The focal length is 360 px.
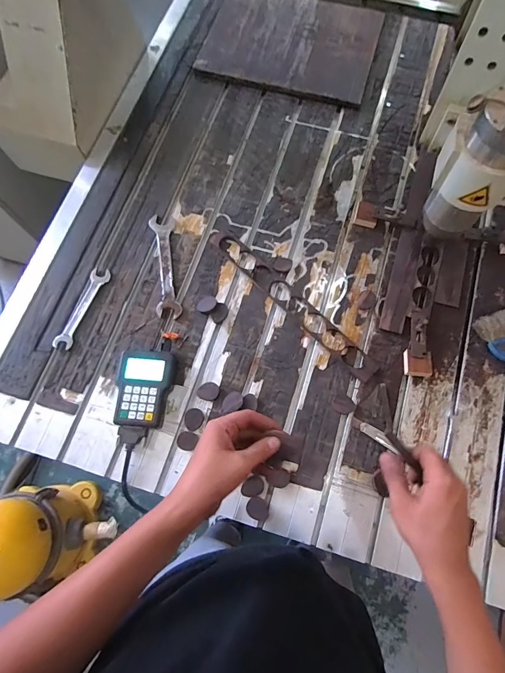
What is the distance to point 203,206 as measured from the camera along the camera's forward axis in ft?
2.89

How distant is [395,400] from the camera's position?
2.264 feet

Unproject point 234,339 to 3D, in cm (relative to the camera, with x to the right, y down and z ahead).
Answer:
(-3.5, 1.0, 75.8)

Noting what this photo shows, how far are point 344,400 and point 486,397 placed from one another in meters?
0.28

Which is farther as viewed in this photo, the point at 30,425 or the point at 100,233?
the point at 100,233

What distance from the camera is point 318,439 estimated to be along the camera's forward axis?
0.68 meters

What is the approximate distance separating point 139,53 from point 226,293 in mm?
739

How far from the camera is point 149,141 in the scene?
37.09 inches

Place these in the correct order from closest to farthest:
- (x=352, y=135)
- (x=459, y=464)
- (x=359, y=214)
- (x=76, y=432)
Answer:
(x=459, y=464), (x=76, y=432), (x=359, y=214), (x=352, y=135)

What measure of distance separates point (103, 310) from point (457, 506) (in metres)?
0.72

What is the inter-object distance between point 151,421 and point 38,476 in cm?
101.7

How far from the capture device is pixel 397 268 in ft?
2.56

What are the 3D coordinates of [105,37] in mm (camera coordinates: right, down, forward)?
(-335, -688, 908)

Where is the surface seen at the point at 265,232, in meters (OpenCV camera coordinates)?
(0.033, -0.235, 0.843)

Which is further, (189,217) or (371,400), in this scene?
(189,217)

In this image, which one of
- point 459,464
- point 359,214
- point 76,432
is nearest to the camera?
point 459,464

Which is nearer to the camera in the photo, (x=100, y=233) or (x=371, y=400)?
(x=371, y=400)

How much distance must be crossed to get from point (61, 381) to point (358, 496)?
2.042ft

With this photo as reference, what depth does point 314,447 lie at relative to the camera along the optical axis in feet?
2.21

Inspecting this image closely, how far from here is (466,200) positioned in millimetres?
593

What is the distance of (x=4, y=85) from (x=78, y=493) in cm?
121.7

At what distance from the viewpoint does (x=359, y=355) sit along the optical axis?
28.64 inches

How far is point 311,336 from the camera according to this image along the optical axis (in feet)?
2.45
